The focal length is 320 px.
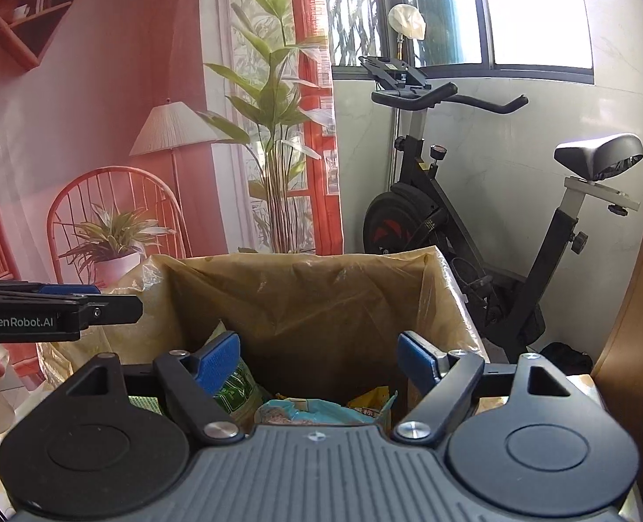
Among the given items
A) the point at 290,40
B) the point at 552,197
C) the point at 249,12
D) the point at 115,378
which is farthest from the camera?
the point at 552,197

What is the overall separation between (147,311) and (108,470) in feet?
0.99

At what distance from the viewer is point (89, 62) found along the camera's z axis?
0.55 meters

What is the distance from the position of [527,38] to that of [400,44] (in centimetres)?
62.8

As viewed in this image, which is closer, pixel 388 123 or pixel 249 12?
pixel 249 12

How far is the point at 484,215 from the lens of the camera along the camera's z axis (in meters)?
1.14

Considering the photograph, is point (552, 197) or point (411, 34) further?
point (411, 34)

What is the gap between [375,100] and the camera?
823 millimetres

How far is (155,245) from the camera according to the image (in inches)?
32.34

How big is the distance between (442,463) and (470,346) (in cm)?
11.9

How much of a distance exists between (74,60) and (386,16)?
1.41 metres

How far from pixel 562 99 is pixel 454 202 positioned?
642 mm

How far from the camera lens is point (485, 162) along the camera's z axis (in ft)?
3.49

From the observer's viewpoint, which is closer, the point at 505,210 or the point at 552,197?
the point at 552,197

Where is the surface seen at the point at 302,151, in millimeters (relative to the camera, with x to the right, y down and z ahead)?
(-56, -324, 935)

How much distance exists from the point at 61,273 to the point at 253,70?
771 millimetres

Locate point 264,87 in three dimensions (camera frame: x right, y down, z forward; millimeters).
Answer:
(-156, -478, 808)

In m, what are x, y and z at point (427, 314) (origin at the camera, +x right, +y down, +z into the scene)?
(0.085, 0.043, 0.253)

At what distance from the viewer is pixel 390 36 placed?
1.30m

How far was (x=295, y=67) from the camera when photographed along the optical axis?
821mm

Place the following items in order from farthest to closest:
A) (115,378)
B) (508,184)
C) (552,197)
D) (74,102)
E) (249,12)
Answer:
(508,184) → (552,197) → (249,12) → (74,102) → (115,378)

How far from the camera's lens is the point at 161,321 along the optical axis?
12.67 inches

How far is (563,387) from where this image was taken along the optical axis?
63 millimetres
